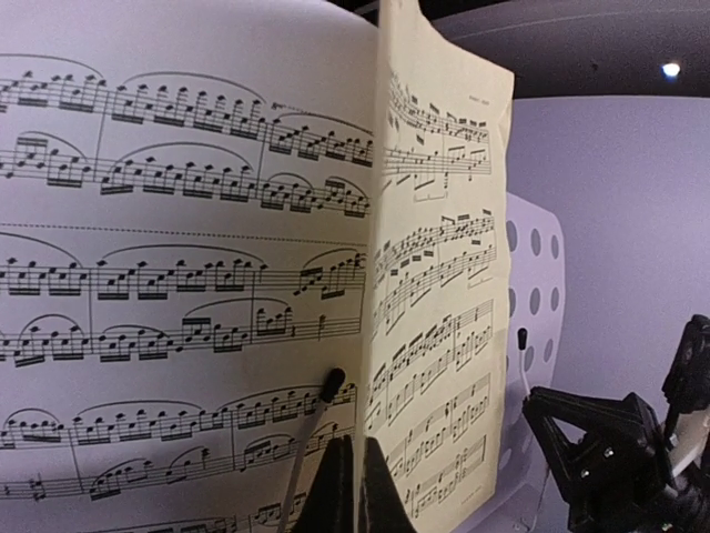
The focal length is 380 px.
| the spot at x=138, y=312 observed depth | 9.2 cm. |
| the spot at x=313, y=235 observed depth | 12.9 cm. |
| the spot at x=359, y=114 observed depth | 13.6 cm. |
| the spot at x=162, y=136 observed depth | 8.9 cm. |
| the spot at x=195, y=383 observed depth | 10.5 cm. |
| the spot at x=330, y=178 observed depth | 13.1 cm. |
